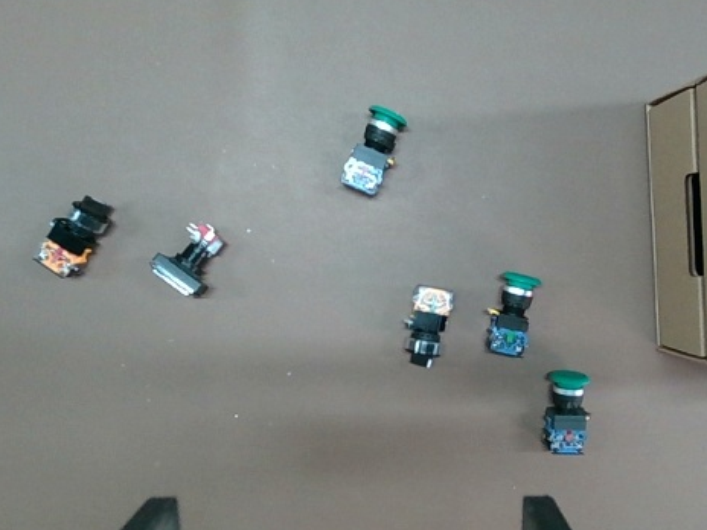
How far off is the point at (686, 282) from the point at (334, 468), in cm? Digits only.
38.0
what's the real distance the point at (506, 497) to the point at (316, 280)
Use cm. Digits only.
29.4
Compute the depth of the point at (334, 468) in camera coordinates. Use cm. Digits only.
58.5
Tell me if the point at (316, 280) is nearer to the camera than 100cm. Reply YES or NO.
YES
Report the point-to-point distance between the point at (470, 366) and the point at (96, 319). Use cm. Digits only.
37.1
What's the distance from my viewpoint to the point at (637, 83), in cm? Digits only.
57.3
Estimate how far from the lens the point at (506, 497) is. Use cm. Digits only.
58.3
